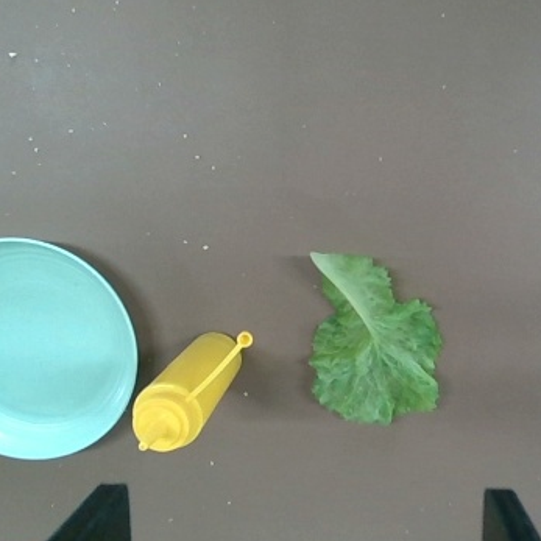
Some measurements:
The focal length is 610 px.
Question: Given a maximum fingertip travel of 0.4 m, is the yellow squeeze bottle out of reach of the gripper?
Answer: No.

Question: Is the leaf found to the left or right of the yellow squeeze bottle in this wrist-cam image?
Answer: Right.

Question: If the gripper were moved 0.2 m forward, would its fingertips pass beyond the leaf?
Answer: No.

